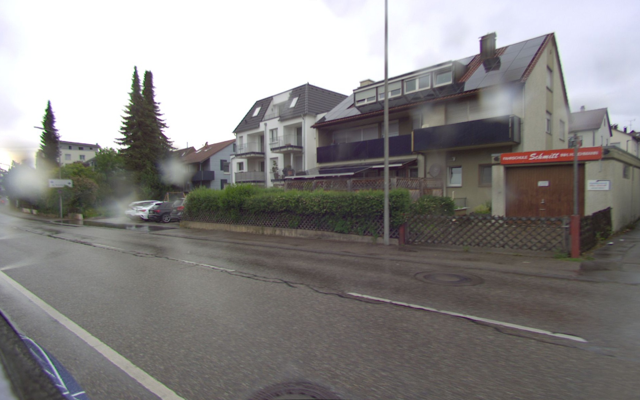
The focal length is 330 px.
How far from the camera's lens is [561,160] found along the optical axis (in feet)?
38.1

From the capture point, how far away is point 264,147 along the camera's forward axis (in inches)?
1487

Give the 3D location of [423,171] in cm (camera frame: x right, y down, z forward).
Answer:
(654, -158, 2004)

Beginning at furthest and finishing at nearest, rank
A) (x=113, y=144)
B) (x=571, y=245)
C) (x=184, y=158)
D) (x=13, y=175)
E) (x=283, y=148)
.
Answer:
(x=13, y=175) > (x=184, y=158) > (x=113, y=144) > (x=283, y=148) > (x=571, y=245)

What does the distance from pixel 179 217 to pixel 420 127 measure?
608 inches

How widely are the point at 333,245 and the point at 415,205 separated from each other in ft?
10.8

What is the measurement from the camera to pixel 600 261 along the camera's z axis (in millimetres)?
7093

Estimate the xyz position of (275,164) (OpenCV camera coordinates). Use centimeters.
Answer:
(-365, -310, 3104)

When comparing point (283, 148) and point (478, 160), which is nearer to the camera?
point (478, 160)

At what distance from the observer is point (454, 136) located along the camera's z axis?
17.5 meters

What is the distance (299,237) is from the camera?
13.0 meters

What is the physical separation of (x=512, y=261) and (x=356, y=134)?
18.8m

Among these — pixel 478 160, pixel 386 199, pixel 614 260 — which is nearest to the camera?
pixel 614 260

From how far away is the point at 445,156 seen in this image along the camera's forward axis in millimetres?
19061

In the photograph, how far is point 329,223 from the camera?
39.8 feet

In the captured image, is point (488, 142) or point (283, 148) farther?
point (283, 148)

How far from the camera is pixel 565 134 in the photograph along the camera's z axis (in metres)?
23.8

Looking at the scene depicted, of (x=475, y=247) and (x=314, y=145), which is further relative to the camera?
(x=314, y=145)

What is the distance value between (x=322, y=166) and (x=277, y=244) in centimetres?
1527

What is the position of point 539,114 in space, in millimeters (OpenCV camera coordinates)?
(12442, -4558, 18403)

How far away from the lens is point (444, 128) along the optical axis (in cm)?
1777

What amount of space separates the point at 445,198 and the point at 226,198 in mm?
9652

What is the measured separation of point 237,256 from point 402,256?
8.05 meters
